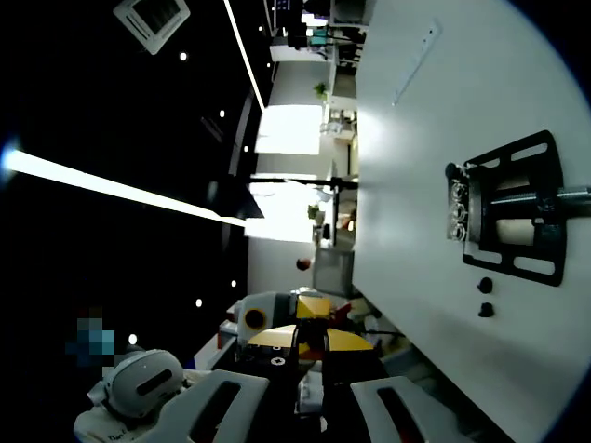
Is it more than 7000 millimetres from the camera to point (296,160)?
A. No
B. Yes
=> A. No
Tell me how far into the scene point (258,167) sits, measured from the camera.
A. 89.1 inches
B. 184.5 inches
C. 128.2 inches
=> B. 184.5 inches
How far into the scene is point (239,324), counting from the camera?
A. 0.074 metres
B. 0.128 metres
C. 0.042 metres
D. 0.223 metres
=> D. 0.223 metres
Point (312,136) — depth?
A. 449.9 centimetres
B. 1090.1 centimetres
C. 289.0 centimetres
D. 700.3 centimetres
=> A. 449.9 centimetres
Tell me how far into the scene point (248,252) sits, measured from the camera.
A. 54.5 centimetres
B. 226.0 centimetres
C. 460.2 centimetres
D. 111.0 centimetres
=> C. 460.2 centimetres
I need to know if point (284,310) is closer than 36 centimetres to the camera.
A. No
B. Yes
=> B. Yes
